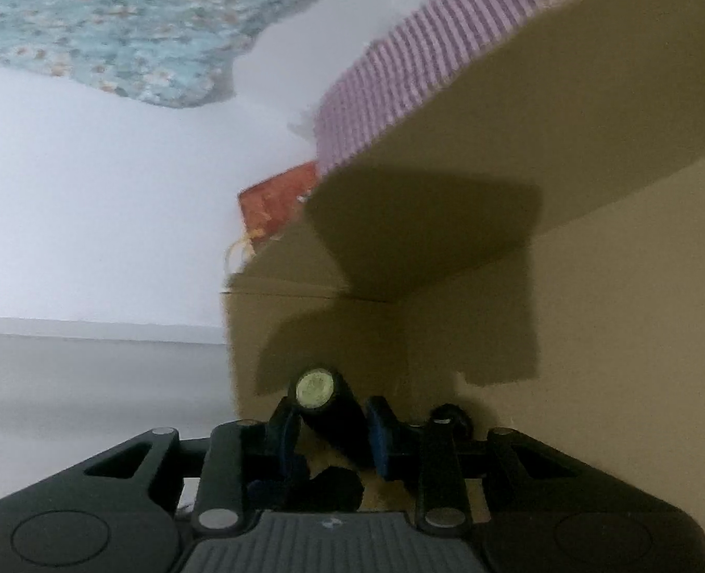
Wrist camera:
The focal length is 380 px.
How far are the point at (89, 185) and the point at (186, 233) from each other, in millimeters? 222 mm
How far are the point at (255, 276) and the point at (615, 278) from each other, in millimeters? 144 mm
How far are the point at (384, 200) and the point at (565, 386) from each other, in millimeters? 101 mm
